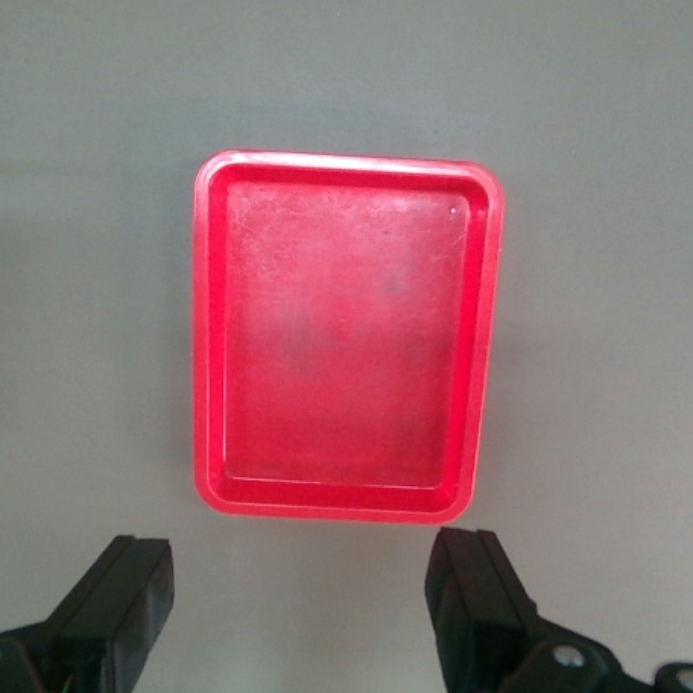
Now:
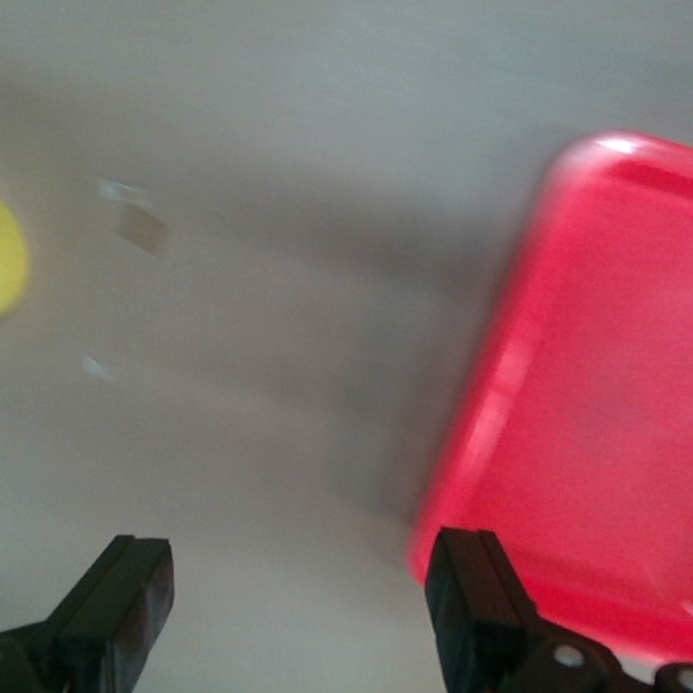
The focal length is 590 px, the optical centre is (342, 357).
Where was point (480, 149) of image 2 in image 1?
[153, 184]
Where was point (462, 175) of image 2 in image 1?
[148, 203]
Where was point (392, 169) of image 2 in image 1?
[103, 210]
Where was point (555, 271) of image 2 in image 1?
[228, 250]
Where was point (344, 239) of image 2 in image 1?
[86, 264]
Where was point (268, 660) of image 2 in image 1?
hidden
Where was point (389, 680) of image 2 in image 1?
[231, 605]
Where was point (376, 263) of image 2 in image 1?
[112, 275]
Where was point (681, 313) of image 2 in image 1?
[319, 257]
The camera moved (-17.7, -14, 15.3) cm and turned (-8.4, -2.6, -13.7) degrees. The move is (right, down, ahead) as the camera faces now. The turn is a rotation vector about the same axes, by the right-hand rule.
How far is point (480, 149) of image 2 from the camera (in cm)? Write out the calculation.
Match in image 1: (153, 184)
Lens distortion: small
With the camera's turn undone = (153, 184) rotated by (8.4, 2.6, 13.7) degrees = (230, 49)
Shift in x = 230 - 480 = -250 px
Pixels from centre = 230 - 342 = -112 px
Depth = (focal length * move right - pixels from centre * move ahead) / shift = (590 * (-17.7) - (-112) * 15.3) / (-250) = (-10443 - (-1713.6)) / (-250) = -8729.4 / (-250) = 34.9 cm
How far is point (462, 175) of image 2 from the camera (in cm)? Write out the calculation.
Match in image 1: (148, 203)
Lens distortion: small
With the camera's turn undone = (148, 203) rotated by (8.4, 2.6, 13.7) degrees = (221, 68)
Shift in x = 221 - 462 = -241 px
Pixels from centre = 221 - 342 = -121 px
Depth = (focal length * move right - pixels from centre * move ahead) / shift = (590 * (-17.7) - (-121) * 15.3) / (-241) = (-10443 - (-1851.3)) / (-241) = -8591.7 / (-241) = 35.7 cm
